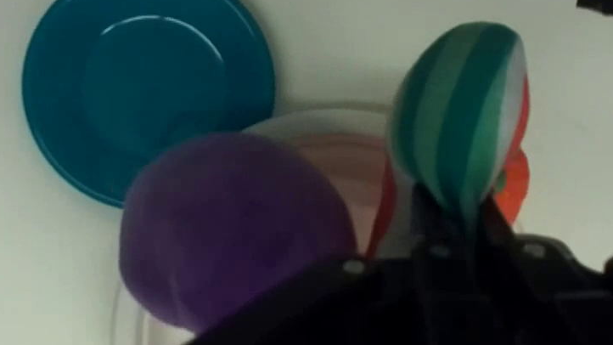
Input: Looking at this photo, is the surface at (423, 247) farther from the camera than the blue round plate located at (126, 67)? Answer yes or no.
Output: No
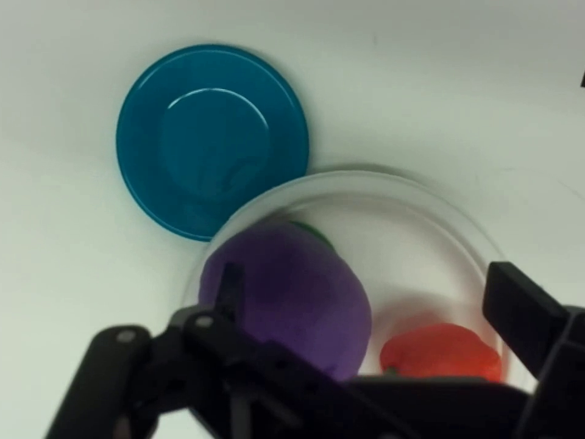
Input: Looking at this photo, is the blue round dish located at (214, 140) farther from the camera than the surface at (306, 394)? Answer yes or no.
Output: Yes
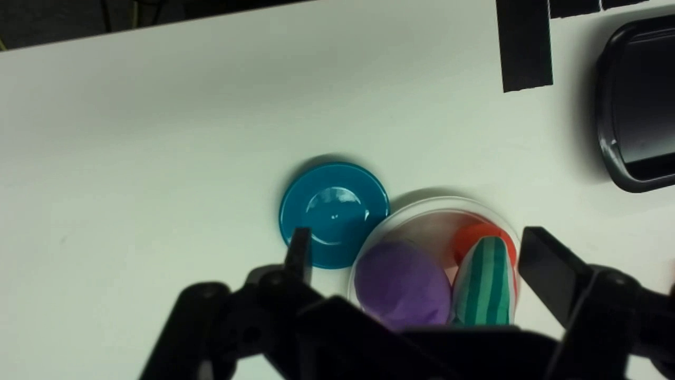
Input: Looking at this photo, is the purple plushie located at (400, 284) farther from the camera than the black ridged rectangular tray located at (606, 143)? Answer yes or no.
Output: No
